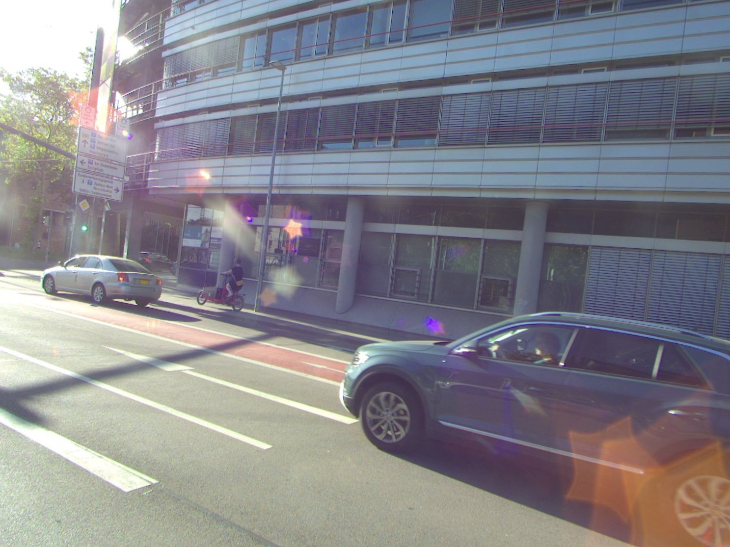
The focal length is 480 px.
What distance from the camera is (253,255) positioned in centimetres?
2088

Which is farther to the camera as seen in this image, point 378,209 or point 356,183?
point 378,209

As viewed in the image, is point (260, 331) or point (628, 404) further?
point (260, 331)

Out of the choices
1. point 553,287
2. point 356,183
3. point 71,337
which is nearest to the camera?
point 71,337

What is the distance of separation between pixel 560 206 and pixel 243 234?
12.5m

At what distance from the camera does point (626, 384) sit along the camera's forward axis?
12.8ft

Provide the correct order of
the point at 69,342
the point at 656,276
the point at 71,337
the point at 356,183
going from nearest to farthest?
the point at 69,342 < the point at 71,337 < the point at 656,276 < the point at 356,183

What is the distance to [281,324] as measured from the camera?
1497 cm

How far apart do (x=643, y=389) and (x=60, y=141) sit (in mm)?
49147

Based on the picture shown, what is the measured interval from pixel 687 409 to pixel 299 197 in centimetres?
1598

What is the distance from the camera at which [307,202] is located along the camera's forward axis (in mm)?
18780

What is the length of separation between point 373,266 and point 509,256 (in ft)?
15.2

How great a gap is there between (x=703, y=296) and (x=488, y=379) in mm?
11347

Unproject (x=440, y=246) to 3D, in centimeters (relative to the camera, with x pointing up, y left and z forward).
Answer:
(87, -248, 1627)

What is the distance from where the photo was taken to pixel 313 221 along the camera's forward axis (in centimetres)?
1836

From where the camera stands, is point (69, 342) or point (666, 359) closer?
point (666, 359)

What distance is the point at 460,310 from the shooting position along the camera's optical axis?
15.4 metres

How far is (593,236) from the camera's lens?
13.9 m

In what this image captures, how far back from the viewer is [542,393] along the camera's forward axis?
4094mm

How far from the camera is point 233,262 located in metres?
20.0

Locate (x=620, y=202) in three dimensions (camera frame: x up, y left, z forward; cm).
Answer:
(181, -675, 1325)

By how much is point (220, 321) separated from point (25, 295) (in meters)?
6.14

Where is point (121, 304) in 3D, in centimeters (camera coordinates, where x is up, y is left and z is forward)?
(-99, 817, 1580)
